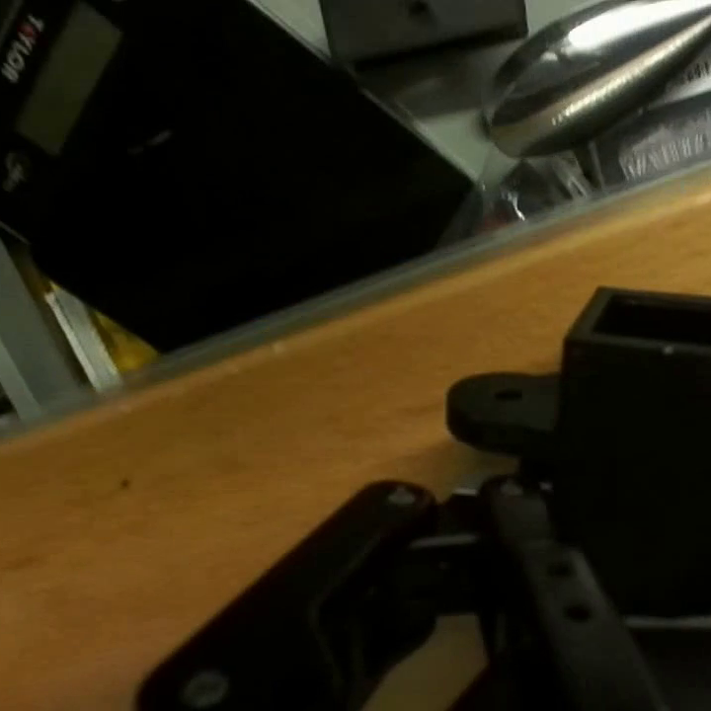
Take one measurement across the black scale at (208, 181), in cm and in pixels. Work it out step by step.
True size: about 14.5 cm
Edge pixels: (95, 306), (292, 37)
Size in pixels = sqrt((292 - 95)^2 + (306 - 37)^2) = 333 px
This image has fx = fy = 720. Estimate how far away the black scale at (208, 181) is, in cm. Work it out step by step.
Distance from the camera = focal length * true size / size in pixels = 720 * 14.5 / 333 = 31.4 cm
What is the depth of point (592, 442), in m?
0.13
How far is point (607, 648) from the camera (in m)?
0.08
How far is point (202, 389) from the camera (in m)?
0.20
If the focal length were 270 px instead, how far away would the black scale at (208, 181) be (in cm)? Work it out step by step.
Distance from the camera = focal length * true size / size in pixels = 270 * 14.5 / 333 = 11.8 cm
